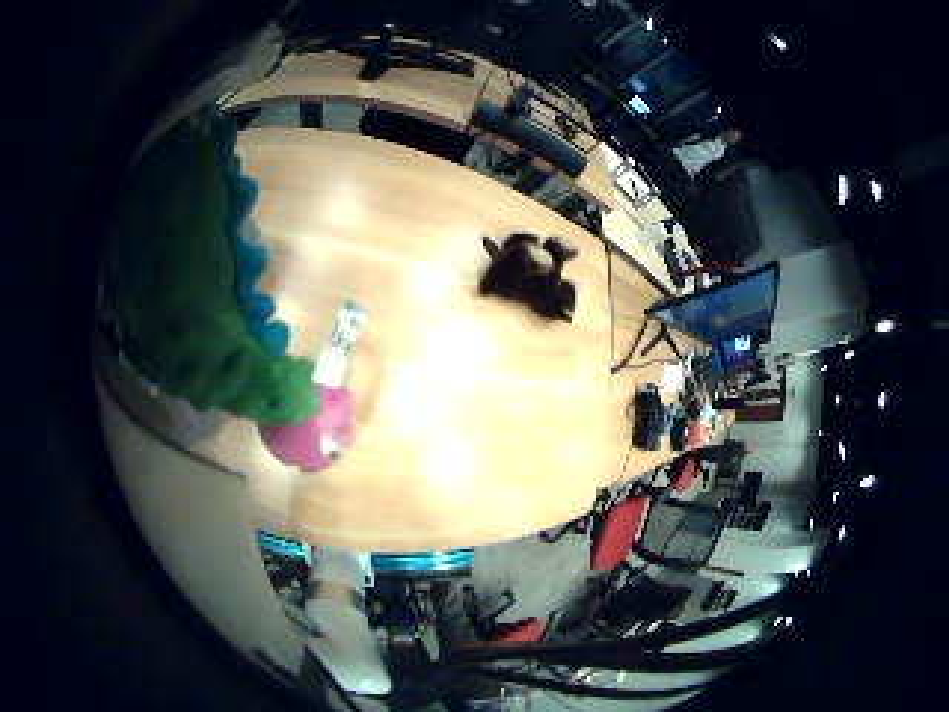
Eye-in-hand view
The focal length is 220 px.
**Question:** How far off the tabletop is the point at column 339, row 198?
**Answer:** 0.0cm.

